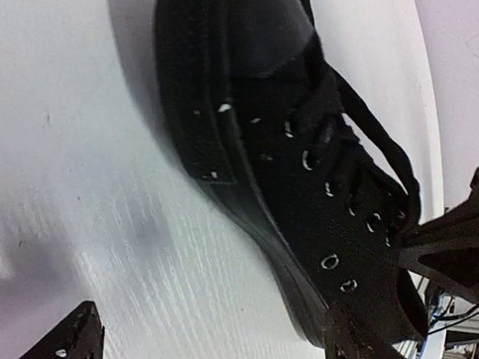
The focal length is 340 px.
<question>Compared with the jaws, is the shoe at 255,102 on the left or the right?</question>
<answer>right</answer>
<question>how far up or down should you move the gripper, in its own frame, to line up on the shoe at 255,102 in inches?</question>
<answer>up by 2</answer>
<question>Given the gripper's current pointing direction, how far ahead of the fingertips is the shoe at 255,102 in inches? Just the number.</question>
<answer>2</answer>
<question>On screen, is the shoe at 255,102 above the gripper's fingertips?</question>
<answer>yes</answer>
